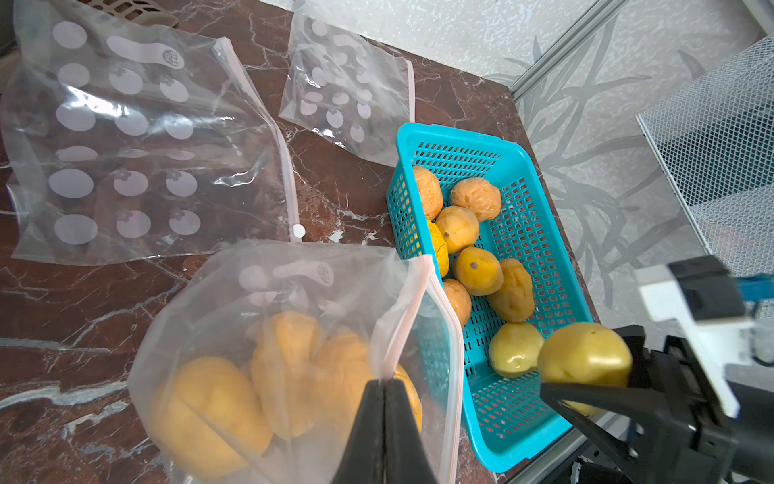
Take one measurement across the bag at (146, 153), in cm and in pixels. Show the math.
Physical span ≈ 23.8 cm
Edge pixels: (134, 24), (157, 255)
Apparent span = √((157 − 134)² + (255 − 24)²) = 232 px
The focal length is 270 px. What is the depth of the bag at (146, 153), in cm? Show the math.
Distance from the camera = focal length × physical span ÷ apparent span = 270 × 23.8 ÷ 232 = 27.7 cm
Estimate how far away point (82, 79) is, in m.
0.257
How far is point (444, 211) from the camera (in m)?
0.393
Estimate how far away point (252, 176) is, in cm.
31.5
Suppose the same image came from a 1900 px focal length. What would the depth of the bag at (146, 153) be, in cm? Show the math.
Distance from the camera = focal length × physical span ÷ apparent span = 1900 × 23.8 ÷ 232 = 194.9 cm
